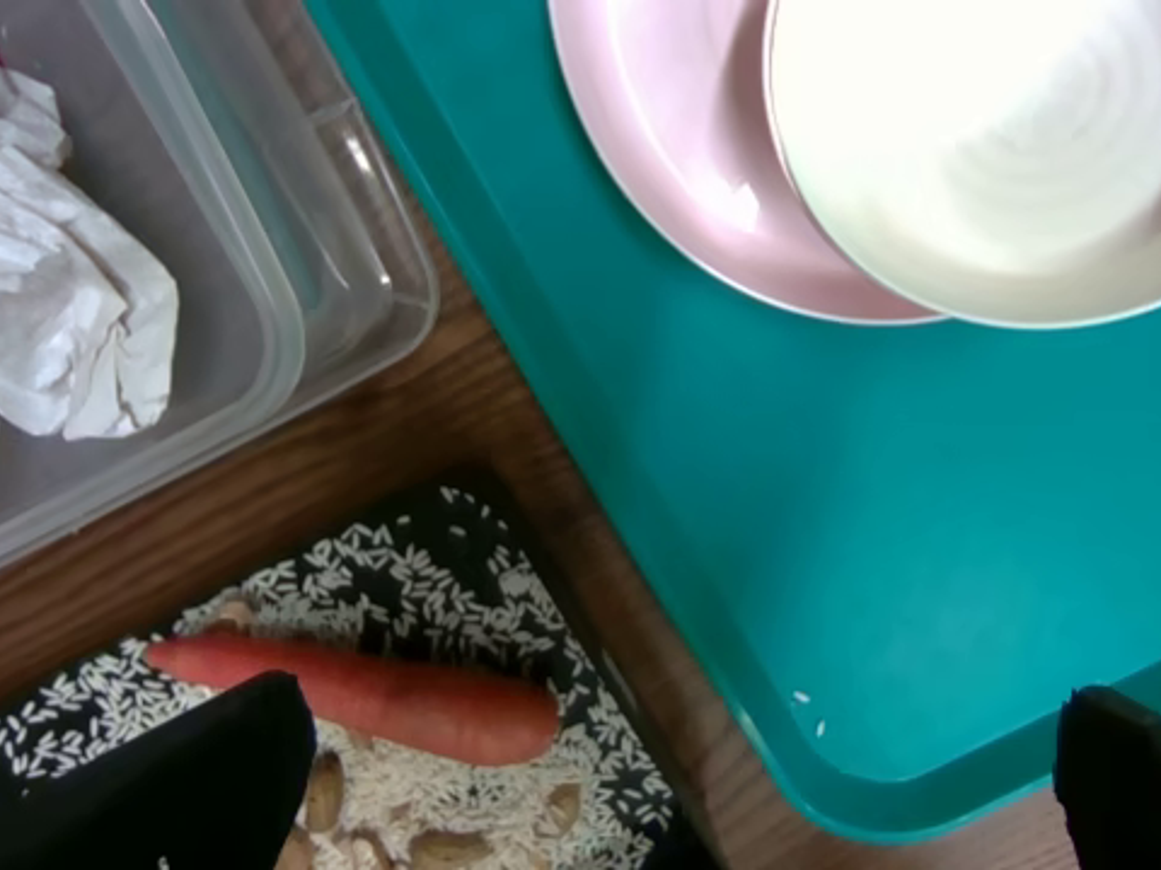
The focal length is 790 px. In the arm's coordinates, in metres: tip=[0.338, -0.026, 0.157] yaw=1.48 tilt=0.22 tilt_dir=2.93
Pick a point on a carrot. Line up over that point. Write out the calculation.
Carrot: pixel (460, 714)
Where the gripper would land: (670, 423)
Error right in the picture ≈ -0.064 m
Error up in the picture ≈ -0.088 m
Picture right, in the arm's axes = (cos(yaw), sin(yaw)) = (cos(1.48), sin(1.48)) = (0.091, 0.996)
Picture up, in the arm's axes = (-sin(yaw), cos(yaw)) = (-0.996, 0.091)
Move = error right × picture right + error up × picture up = -0.064 × (0.091, 0.996) + (-0.088) × (-0.996, 0.091) = (0.082, -0.072) m
New position = tip + move = (0.338, -0.026) + (0.082, -0.072) = (0.420, -0.098) m
Distance to move = √(0.082² + (-0.072)²) = 0.109 m
Already lined up (within 0.02 m)? 0.109 ≥ 0.02, so no
